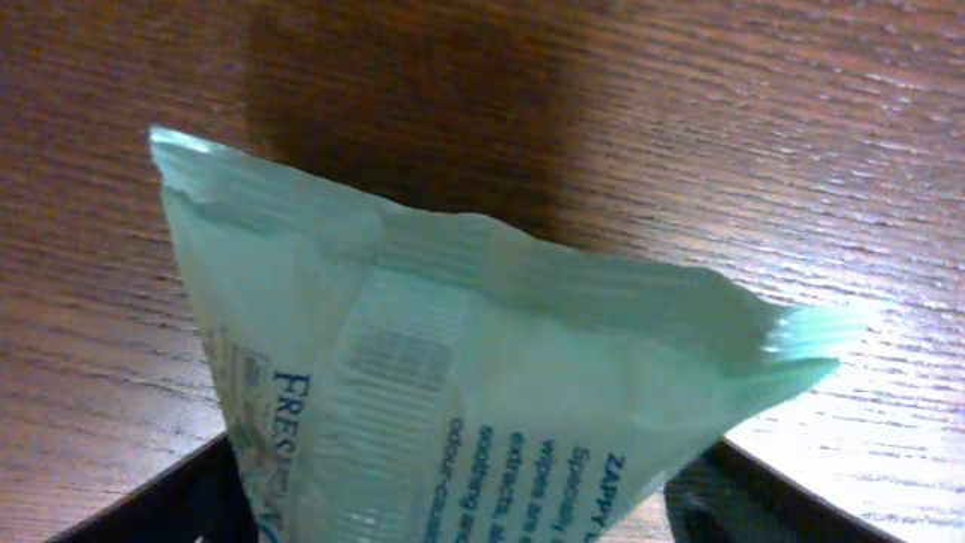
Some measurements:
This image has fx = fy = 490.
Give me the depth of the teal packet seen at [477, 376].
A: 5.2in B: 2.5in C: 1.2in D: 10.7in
B
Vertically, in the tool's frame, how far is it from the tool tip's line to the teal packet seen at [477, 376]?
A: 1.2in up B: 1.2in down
A
